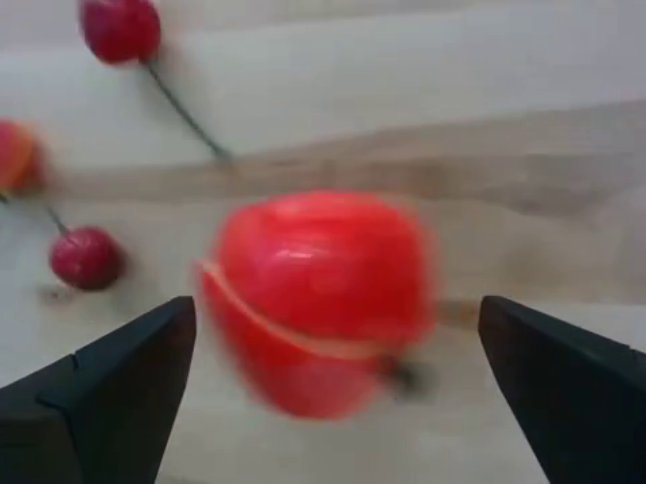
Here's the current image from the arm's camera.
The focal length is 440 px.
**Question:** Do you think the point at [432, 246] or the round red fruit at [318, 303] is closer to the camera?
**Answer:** The round red fruit at [318, 303]

